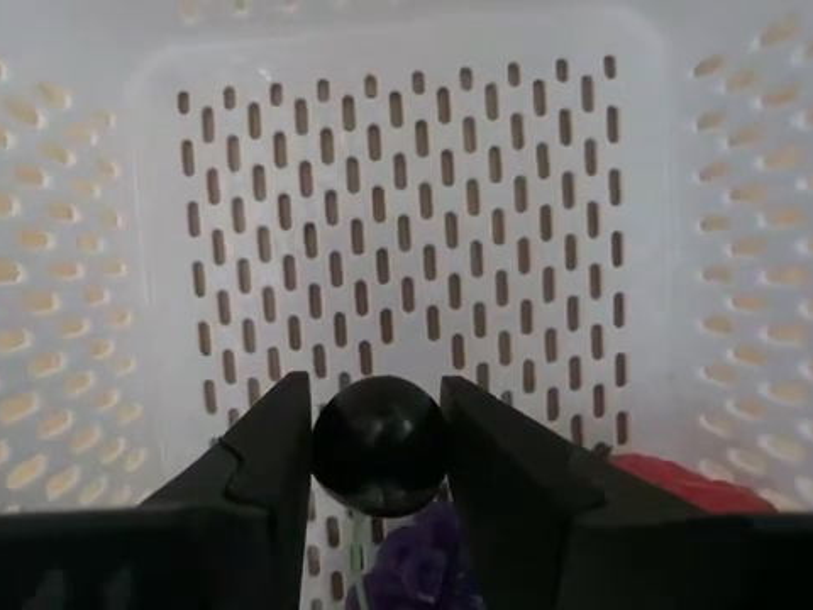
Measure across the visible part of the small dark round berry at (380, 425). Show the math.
Real size ≈ 2.4 cm
Endpoints: (380, 377), (380, 515)
Size in pixels = 515 - 377 = 138 px
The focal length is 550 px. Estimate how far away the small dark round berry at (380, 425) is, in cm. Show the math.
Depth = focal length · real size / size in pixels = 550 · 2.4 / 138 = 9.6 cm
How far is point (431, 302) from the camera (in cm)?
13.1
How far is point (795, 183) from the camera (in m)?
0.10
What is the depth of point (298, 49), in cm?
12.6
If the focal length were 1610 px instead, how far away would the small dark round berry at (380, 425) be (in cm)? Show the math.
Depth = focal length · real size / size in pixels = 1610 · 2.4 / 138 = 28.0 cm
